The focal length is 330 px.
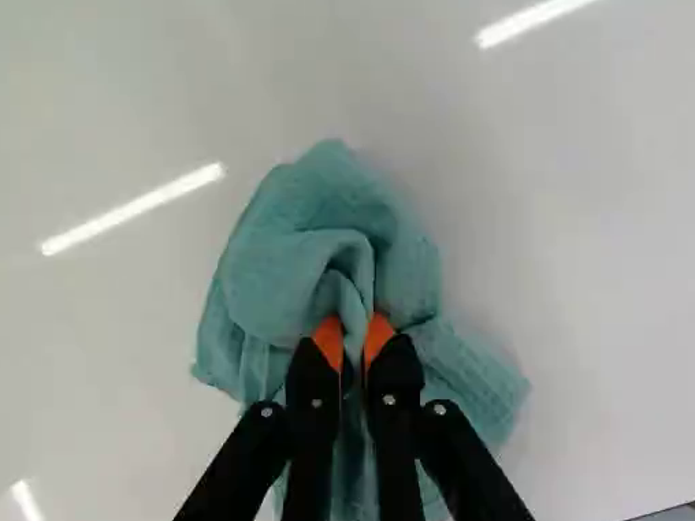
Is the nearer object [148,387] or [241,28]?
[241,28]

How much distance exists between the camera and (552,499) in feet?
0.662

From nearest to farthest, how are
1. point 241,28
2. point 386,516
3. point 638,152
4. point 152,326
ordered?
point 386,516, point 638,152, point 241,28, point 152,326

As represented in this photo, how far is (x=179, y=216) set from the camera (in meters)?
0.231

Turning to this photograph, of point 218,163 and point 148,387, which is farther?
point 148,387

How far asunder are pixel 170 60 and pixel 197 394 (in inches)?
9.26

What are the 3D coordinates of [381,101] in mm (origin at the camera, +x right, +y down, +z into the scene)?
(20, -97, 201)

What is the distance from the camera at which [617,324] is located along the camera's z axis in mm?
187

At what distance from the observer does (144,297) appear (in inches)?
9.50

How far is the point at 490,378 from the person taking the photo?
6.72 inches

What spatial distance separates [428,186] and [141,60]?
8.40 inches

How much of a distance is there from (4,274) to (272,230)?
26.5 centimetres

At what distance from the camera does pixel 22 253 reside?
25.8 centimetres

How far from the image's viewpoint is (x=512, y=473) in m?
0.204

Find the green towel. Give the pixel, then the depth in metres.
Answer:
(327, 223), 0.167 metres

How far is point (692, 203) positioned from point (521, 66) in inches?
4.78

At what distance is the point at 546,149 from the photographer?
0.614 ft

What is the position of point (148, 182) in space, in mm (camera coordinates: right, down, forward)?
(-141, -55, 233)
